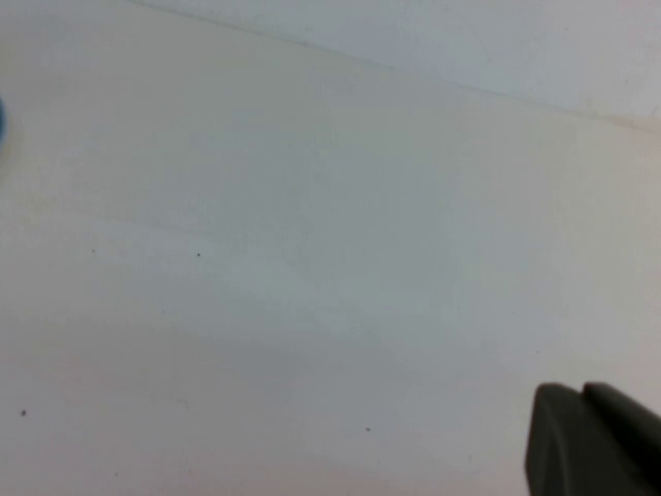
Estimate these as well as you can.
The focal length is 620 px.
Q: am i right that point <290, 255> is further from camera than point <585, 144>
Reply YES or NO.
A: NO.
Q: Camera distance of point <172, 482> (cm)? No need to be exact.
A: 24
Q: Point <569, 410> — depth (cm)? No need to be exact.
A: 10
